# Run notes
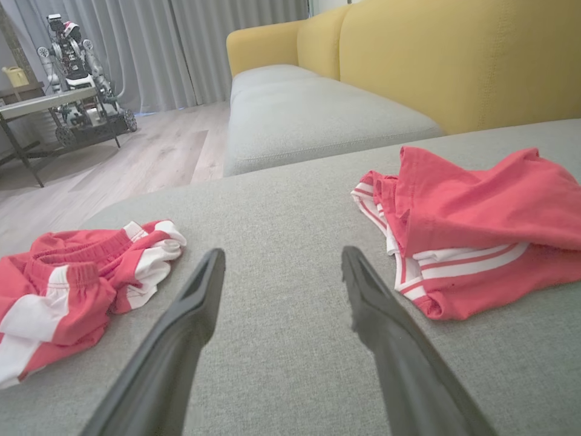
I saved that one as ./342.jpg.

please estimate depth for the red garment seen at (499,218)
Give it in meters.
Approximately 0.236 m.

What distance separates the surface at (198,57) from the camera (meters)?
Maybe 3.443 m.

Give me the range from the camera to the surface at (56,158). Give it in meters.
2.249 m, roughly.

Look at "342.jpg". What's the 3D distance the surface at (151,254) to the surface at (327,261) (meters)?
About 0.165 m.

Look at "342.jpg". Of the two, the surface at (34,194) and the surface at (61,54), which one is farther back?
The surface at (61,54) is the farther one.

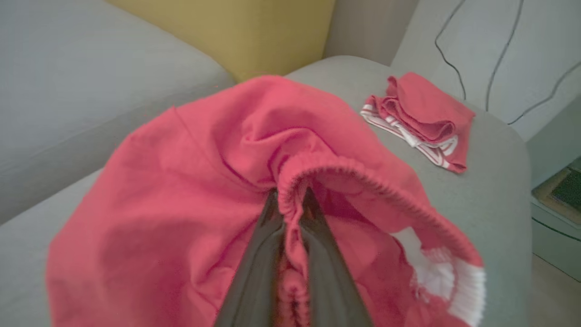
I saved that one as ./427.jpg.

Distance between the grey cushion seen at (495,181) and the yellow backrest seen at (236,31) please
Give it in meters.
Somewhere around 0.632 m.

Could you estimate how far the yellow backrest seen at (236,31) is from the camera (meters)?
About 0.571 m from the camera.

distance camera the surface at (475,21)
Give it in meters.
It's about 0.679 m away.

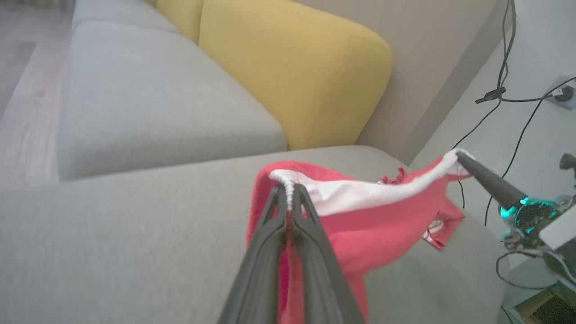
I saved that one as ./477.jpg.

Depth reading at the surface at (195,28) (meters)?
Maybe 1.469 m.

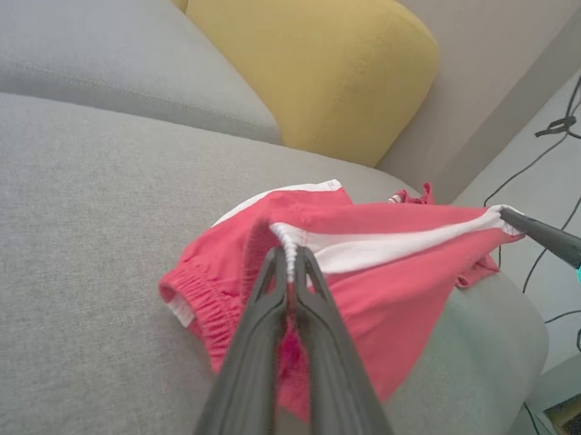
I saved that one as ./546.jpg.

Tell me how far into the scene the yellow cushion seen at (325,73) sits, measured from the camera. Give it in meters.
0.678 m from the camera.

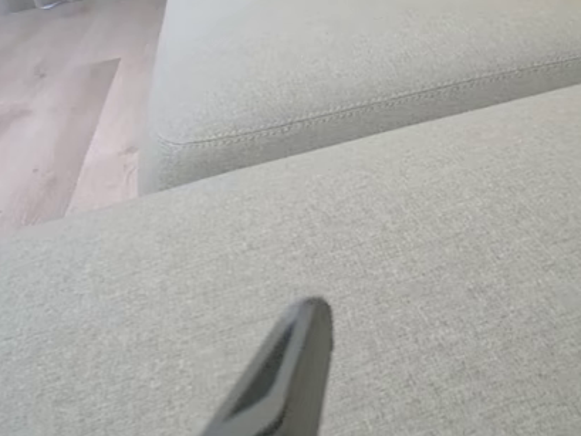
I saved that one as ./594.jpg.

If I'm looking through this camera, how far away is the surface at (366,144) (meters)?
0.462 m or so.

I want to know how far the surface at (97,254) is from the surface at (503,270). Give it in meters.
Around 0.225 m, point to point.

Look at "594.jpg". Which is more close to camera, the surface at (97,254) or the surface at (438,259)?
The surface at (438,259) is the nearer one.

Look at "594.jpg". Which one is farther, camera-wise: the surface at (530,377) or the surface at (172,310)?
The farther one is the surface at (172,310).

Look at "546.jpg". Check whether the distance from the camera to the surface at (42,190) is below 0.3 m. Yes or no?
yes

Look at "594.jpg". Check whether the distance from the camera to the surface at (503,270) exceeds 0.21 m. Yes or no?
yes

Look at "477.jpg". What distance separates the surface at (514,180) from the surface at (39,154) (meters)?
Somewhere around 1.708 m.

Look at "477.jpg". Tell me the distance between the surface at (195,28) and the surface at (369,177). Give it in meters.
Roughly 1.538 m.

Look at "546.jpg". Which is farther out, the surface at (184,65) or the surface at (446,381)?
Probably the surface at (184,65).

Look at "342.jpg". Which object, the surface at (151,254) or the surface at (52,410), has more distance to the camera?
That's the surface at (151,254).

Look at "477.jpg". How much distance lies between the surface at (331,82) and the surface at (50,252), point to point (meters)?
Approximately 0.665 m.

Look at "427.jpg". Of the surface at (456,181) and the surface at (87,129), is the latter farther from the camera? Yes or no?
yes

